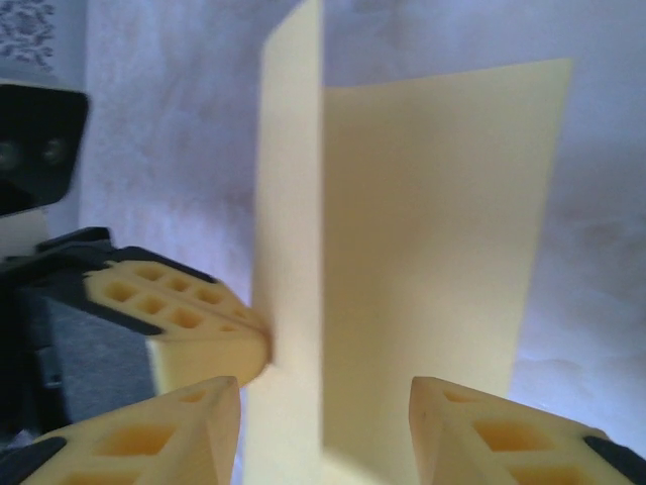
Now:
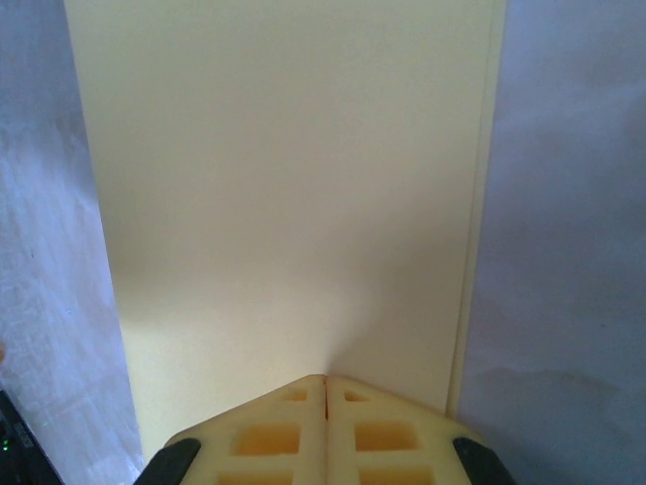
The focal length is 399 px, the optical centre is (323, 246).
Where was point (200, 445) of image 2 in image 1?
on the gripper
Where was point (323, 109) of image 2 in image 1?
[432, 215]
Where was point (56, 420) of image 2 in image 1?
hidden
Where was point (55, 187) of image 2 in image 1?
[212, 240]
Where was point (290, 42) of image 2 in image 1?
[415, 178]
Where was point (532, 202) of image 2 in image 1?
[541, 271]
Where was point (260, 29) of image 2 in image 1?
[398, 169]
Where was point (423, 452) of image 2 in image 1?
on the gripper
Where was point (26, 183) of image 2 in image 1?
[184, 235]
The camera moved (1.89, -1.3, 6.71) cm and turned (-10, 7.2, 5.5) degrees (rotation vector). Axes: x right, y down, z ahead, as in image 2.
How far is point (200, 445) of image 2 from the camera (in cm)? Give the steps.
Match in image 1: it moves with the camera, so can't triangulate
Depth ≈ 6.2 cm
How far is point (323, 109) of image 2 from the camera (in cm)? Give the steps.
Match in image 1: (432, 215)
Lens distortion: small
With the camera's turn undone = (432, 215) rotated by (10, -7.2, -5.5) degrees = (375, 137)
Parallax in x = 375 − 323 = 52 px
Pixels from centre = 375 − 323 = 52 px
Depth = (focal length × move right − pixels from centre × move ahead) ÷ parallax = (399 × 1.89 − 52 × 6.71) ÷ 52 = (754.11 − 348.92) ÷ 52 = 405.19 ÷ 52 = 7.8 cm
